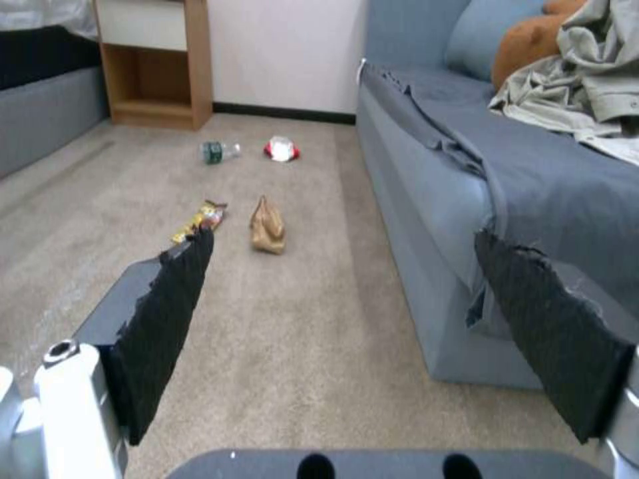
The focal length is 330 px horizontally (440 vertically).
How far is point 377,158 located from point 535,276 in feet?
3.447

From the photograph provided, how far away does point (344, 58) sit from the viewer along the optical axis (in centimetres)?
177.3

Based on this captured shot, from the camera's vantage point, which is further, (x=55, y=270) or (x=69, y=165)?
(x=69, y=165)

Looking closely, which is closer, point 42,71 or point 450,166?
point 450,166

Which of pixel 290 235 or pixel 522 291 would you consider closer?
pixel 522 291

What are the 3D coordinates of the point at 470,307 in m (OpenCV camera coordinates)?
(0.220, 0.073, 0.477)

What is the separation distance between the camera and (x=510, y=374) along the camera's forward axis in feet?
1.895

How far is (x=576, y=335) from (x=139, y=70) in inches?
80.77

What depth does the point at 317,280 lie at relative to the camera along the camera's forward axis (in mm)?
790

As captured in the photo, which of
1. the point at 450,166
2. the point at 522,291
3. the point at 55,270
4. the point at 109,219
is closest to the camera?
the point at 522,291

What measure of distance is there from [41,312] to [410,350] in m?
0.731

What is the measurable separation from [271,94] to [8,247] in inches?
52.14

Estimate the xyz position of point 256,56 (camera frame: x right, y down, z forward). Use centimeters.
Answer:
(-34.9, -75.2, 175.6)

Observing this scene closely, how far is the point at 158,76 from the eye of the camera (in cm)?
172.8

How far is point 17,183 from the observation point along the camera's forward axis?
3.329ft

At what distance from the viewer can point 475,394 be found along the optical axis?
1.910 ft

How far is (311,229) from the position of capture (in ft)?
3.179

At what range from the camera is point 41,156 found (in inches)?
46.19

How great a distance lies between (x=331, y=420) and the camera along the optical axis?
519 millimetres

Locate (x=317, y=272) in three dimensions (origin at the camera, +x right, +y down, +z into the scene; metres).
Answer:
(-0.009, 0.059, 0.813)

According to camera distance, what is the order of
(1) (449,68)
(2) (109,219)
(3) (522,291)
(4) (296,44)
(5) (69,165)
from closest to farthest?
1. (3) (522,291)
2. (2) (109,219)
3. (5) (69,165)
4. (1) (449,68)
5. (4) (296,44)

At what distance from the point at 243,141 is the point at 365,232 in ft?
2.647

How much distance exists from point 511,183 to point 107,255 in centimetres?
86.0
